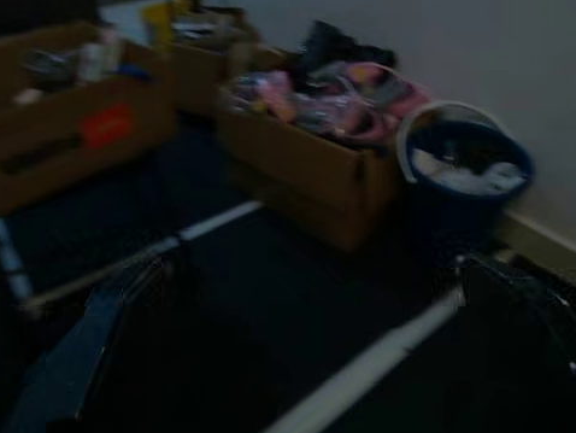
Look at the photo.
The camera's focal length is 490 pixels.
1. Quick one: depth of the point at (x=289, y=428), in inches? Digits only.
36.8
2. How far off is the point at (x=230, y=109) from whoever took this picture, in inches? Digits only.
49.6
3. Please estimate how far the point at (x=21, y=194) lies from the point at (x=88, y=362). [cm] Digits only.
86.8
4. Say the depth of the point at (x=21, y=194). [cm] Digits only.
82.7
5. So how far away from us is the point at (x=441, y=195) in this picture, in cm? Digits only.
107.3
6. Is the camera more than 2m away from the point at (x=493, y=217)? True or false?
False
